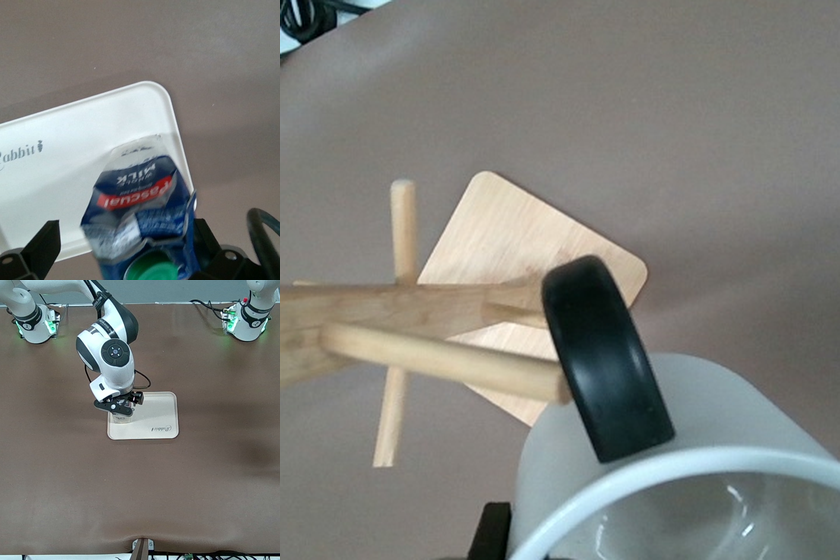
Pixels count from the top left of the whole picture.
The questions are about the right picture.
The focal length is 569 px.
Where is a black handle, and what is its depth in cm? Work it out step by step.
Position in the image: (604, 358)
Opposite edges: (567, 264), (638, 452)
Apparent size = √((638 - 567)² + (452 - 264)²) = 201 px
Real size ≈ 4.0 cm
Distance = focal length · real size / apparent size = 569 · 4.0 / 201 = 11.3 cm
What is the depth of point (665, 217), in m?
0.444
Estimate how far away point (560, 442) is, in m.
0.145
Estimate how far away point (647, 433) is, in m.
0.108
